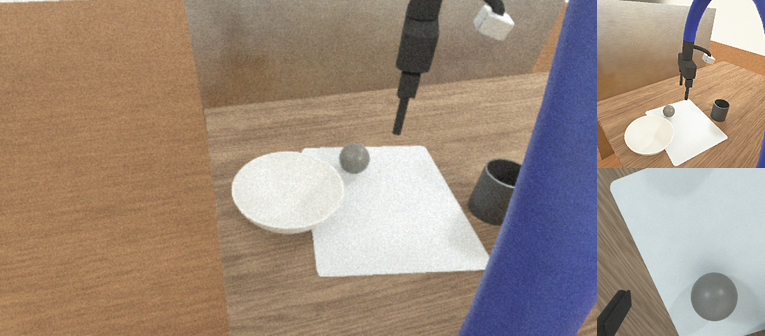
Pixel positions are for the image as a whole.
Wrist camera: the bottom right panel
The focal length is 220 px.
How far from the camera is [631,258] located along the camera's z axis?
0.30 m

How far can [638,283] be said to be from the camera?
0.31m

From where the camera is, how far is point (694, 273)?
0.30 meters

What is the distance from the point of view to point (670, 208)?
0.893ft

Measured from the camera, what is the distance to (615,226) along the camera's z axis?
29.1 centimetres

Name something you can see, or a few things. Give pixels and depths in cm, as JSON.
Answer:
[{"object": "ball", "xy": [714, 296], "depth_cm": 24.5}]

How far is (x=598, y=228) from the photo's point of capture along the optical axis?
0.967 feet
